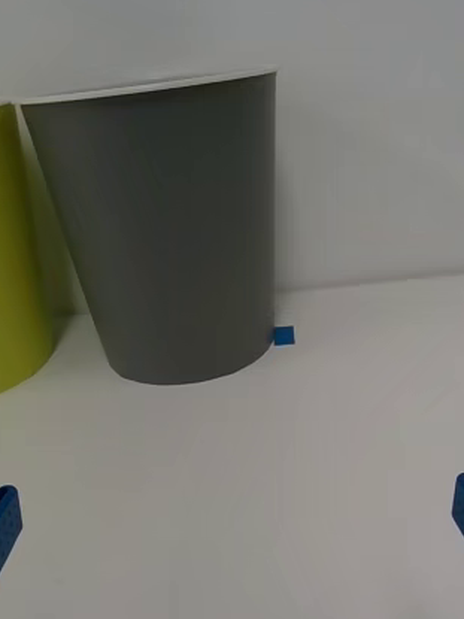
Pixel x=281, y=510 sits 0.337m from the camera.
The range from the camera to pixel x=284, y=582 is 0.290m.
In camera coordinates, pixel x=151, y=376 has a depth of 0.487m.
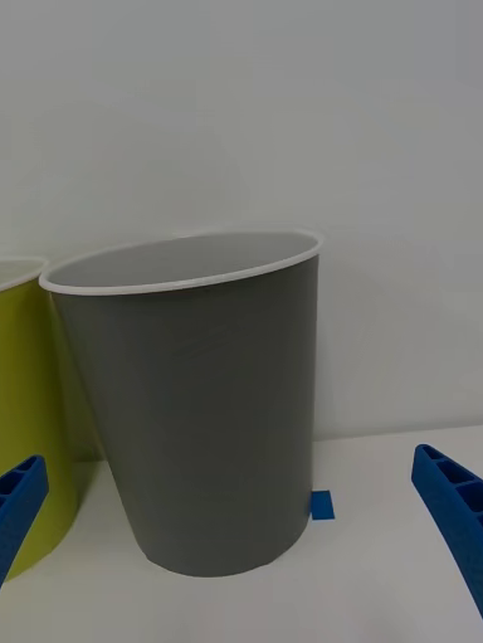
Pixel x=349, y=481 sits 0.452m from the camera.
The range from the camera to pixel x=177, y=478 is 0.337m.
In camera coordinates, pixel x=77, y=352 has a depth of 0.326m.
